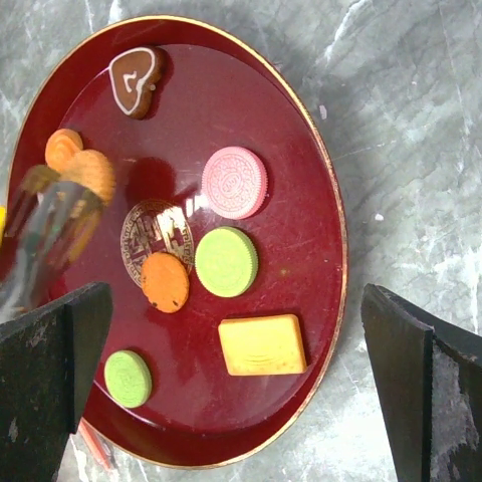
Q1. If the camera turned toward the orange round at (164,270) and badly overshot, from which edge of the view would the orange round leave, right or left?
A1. Right.

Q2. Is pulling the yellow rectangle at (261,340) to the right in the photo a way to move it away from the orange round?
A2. Yes.

